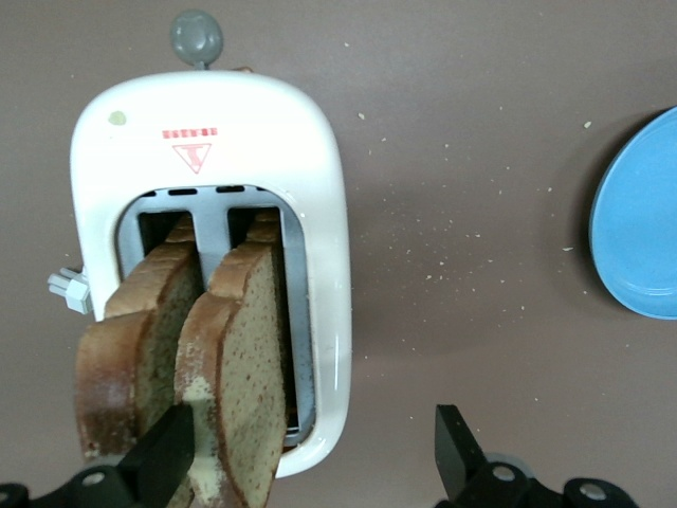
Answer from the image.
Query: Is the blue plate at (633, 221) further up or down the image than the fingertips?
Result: up
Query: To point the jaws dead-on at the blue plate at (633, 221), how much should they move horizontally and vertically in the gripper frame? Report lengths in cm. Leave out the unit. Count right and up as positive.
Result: (+27.6, +7.7)
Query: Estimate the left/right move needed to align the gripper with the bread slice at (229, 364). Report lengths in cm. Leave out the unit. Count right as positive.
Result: -3.1
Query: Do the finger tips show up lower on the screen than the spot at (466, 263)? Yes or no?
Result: yes
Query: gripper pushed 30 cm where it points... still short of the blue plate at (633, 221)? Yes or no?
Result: no
